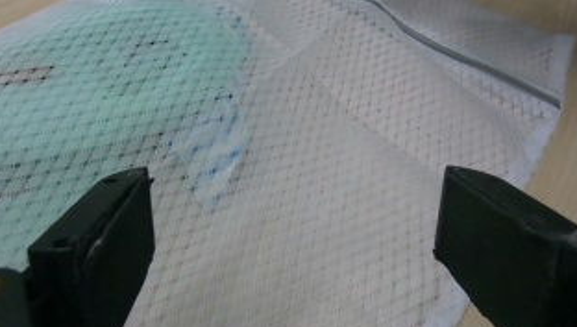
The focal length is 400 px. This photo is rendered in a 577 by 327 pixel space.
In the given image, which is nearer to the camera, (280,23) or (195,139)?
(195,139)

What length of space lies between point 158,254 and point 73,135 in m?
0.068

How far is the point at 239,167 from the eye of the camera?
0.203 m

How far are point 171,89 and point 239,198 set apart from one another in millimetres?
69

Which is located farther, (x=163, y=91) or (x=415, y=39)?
(x=415, y=39)

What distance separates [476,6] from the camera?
13.60 inches

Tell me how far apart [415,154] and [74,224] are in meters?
0.197

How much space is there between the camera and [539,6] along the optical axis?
372 mm

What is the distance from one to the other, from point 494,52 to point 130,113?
0.266 meters

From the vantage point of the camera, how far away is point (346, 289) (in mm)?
179

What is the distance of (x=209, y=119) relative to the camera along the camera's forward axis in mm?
211

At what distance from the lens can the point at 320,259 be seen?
18.4cm

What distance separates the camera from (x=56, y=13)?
0.705 ft

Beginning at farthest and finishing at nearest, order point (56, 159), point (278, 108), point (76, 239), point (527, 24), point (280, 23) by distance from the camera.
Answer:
1. point (527, 24)
2. point (280, 23)
3. point (278, 108)
4. point (56, 159)
5. point (76, 239)

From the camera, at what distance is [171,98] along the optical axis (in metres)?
0.206

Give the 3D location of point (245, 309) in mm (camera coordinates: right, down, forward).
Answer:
(-18, 60, 165)

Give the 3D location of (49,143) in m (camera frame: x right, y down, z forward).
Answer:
(-0.108, -0.009, 0.174)
